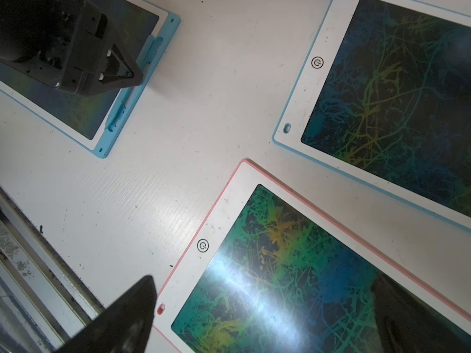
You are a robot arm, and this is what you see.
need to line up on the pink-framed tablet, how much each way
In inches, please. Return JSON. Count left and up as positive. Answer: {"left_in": -0.3, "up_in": -4.5}
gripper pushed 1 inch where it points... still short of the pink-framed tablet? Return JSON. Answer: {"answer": true}
